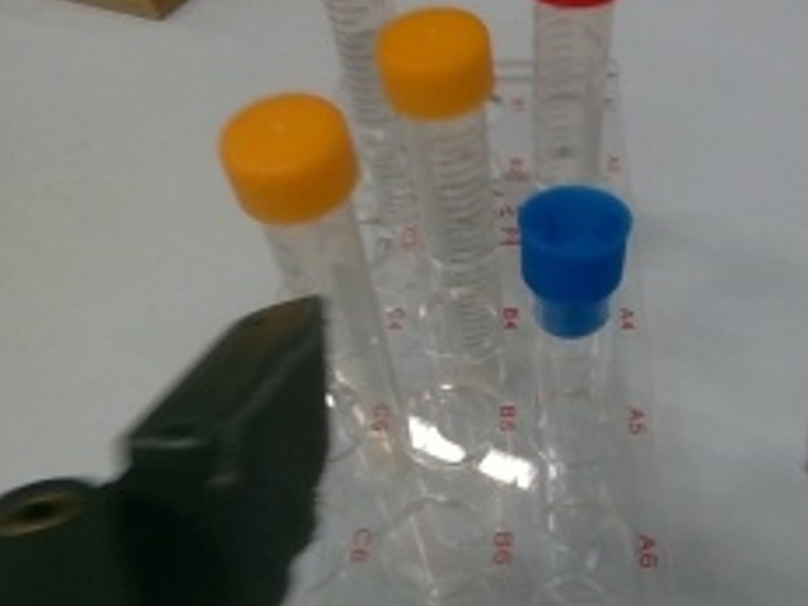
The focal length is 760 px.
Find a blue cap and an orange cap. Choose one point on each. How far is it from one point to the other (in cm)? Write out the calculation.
Blue cap: pixel (575, 215), depth ≈ 11.0 cm
Orange cap: pixel (285, 141), depth ≈ 11.9 cm
Gap in the image plane ≈ 4.6 cm
Depth gap = 11.9 − 11.0 = 0.9 cm
Distance = √(gap in the image plane² + depth gap²) = √(4.6² + 0.9²) = 4.7 cm
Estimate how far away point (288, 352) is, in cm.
8.1
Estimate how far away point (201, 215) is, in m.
0.286
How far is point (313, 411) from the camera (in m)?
0.086
